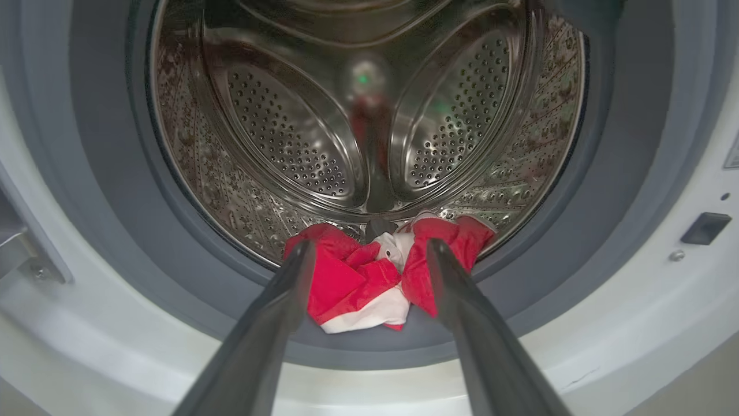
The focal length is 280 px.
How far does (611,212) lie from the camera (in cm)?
15.7

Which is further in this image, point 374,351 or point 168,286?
point 374,351

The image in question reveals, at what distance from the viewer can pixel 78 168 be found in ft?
0.407

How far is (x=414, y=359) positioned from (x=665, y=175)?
0.201 metres

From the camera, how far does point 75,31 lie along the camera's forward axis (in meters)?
0.097

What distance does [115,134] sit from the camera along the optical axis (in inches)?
5.45

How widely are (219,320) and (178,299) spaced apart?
32 mm

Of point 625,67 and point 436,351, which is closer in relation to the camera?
point 625,67

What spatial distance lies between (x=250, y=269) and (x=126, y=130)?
0.453 ft

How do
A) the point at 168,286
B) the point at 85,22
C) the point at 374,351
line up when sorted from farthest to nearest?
the point at 374,351
the point at 168,286
the point at 85,22

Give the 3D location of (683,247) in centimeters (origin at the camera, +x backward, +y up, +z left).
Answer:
(-15.9, -2.6, -18.7)

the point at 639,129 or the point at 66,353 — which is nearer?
the point at 639,129

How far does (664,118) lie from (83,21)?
0.242 m

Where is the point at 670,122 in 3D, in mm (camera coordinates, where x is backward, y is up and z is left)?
(-117, 36, -132)

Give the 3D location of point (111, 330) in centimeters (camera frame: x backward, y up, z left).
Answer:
(-19.2, -9.1, 18.5)

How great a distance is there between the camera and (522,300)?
0.661 feet

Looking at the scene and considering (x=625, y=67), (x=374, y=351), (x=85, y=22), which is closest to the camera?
(x=85, y=22)

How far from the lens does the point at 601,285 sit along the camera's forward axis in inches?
6.94

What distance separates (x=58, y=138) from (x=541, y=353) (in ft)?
1.083

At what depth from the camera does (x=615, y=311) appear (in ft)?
0.637

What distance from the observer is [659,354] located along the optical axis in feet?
0.649

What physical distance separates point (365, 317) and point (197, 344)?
131 mm

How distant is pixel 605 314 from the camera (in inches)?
7.72
